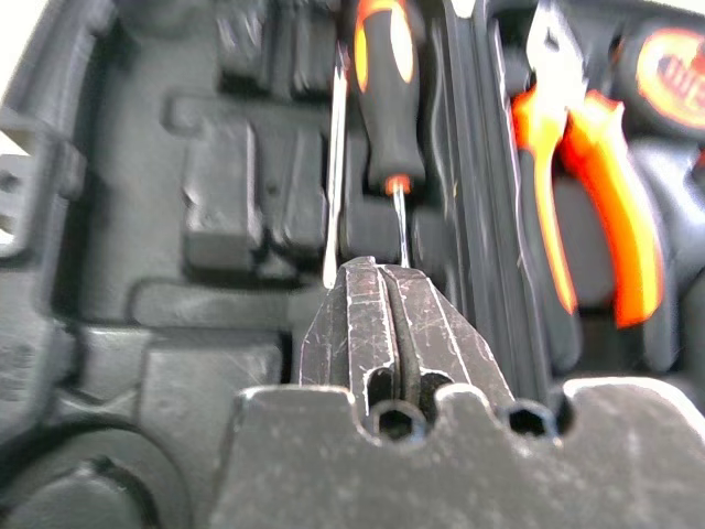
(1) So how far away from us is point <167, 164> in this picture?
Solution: 5.8 inches
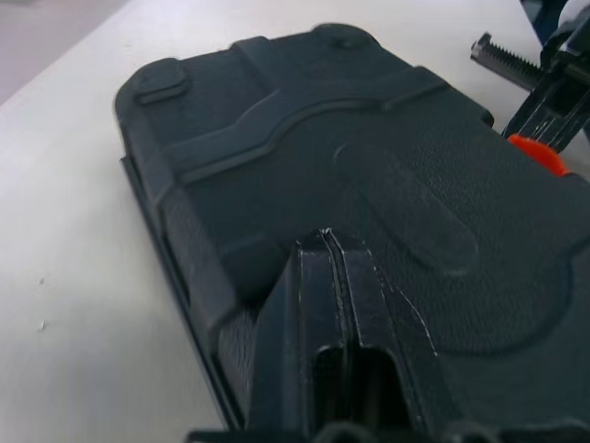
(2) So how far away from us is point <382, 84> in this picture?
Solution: 6.4 inches
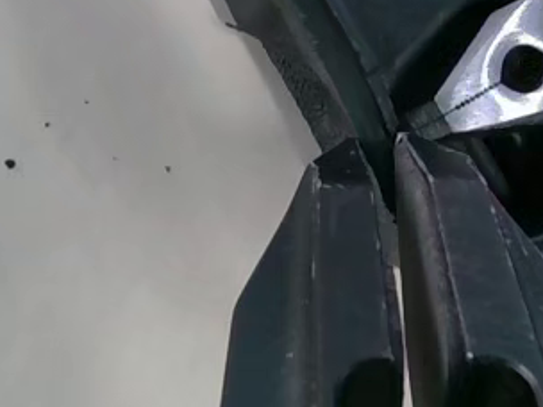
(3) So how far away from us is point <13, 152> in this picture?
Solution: 4.5 inches
